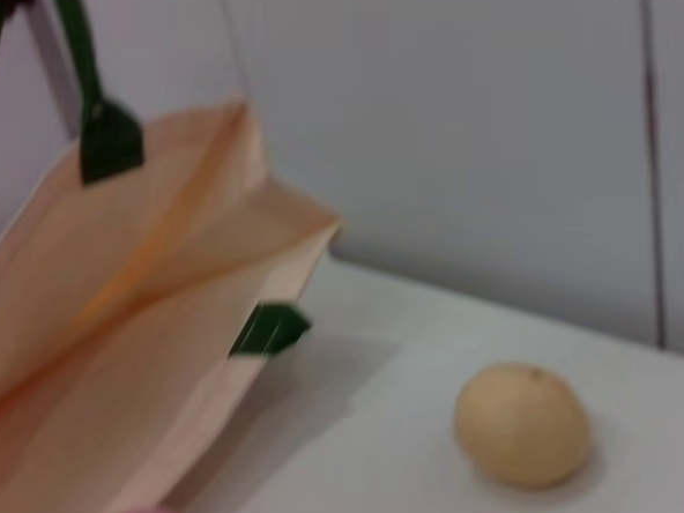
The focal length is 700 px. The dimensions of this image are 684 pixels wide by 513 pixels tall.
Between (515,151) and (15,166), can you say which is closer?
(515,151)

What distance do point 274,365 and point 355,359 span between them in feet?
0.20

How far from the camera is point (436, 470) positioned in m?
0.40

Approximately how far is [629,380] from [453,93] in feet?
0.75

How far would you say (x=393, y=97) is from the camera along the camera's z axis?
547 millimetres

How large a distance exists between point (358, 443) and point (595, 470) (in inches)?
5.39

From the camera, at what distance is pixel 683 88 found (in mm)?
390

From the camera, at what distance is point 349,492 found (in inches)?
15.72

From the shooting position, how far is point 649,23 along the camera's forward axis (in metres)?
0.39

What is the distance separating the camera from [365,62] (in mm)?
550

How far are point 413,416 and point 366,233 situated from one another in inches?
9.17

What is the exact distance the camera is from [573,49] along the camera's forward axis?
42.7cm

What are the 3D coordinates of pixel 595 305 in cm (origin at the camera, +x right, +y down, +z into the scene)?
(18.4, 3.6, 50.7)

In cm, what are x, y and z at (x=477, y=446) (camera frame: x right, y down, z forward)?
(7.1, 9.9, 36.5)

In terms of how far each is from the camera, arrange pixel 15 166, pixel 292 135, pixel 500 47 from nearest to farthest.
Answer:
pixel 500 47, pixel 292 135, pixel 15 166

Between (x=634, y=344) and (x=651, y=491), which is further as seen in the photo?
(x=634, y=344)

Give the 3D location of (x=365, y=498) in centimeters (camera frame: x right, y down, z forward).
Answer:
(1.3, 13.5, 39.3)

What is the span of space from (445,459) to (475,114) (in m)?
0.24

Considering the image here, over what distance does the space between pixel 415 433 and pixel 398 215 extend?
0.23m

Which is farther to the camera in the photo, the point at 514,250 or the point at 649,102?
the point at 514,250

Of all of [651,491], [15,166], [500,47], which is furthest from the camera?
[15,166]

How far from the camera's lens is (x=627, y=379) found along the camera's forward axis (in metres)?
0.44

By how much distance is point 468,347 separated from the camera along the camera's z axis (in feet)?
1.63
